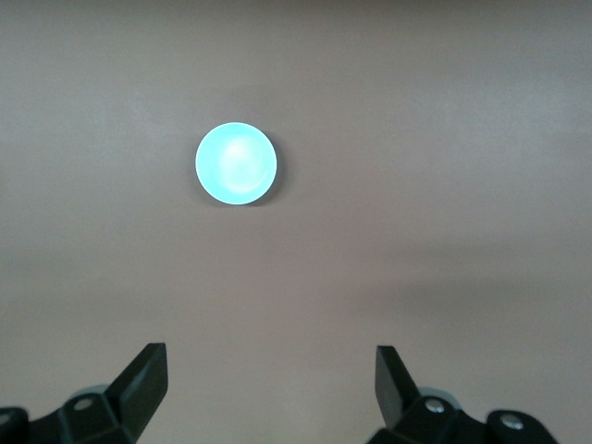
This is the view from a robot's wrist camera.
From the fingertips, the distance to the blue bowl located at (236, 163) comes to 433 millimetres.
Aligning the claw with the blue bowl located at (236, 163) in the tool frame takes 82 millimetres left and 107 millimetres up.
